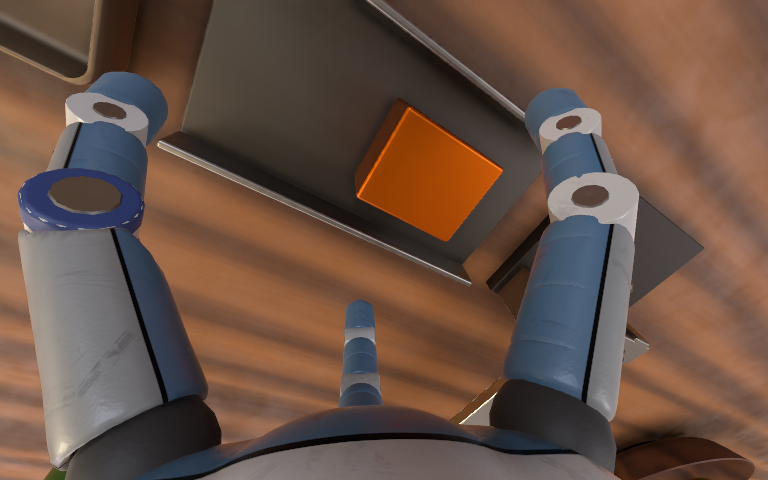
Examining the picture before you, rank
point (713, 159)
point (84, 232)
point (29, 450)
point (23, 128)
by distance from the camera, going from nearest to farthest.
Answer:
point (84, 232)
point (23, 128)
point (713, 159)
point (29, 450)

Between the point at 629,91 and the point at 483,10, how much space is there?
0.11 metres

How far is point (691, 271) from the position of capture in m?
0.28

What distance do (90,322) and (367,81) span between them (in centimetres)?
15.0

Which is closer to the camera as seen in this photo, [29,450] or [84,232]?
[84,232]

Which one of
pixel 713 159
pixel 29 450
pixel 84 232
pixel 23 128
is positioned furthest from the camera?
pixel 29 450

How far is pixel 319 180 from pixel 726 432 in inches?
30.42

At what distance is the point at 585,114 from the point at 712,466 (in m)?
0.75

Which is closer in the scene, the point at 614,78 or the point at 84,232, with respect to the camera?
the point at 84,232

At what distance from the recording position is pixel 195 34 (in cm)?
14.8

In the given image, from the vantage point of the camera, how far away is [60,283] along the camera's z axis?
0.05 meters

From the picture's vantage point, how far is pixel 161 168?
0.18 metres

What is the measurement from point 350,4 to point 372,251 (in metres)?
0.15

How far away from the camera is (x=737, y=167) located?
0.22m

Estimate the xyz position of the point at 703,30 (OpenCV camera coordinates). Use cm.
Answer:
(18.5, -12.1, 17.2)

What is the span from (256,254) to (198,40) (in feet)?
0.43

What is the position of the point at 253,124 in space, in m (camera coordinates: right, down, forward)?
(-0.071, -0.062, 0.161)

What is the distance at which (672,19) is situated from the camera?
0.549 ft

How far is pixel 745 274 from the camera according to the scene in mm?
289

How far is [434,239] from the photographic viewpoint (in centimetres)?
21.3

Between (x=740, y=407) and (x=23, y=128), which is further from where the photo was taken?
(x=740, y=407)

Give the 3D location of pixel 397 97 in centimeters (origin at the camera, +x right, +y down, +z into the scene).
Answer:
(0.7, -7.7, 16.1)

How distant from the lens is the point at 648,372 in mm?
366
